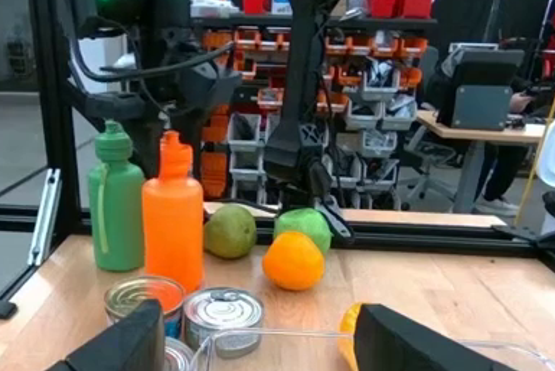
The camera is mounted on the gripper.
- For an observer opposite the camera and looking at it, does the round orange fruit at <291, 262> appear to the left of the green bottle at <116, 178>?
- yes
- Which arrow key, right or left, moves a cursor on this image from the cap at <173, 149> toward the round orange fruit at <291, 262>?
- right
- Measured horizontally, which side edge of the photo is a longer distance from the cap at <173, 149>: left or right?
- right
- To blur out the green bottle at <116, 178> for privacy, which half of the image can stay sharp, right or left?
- right
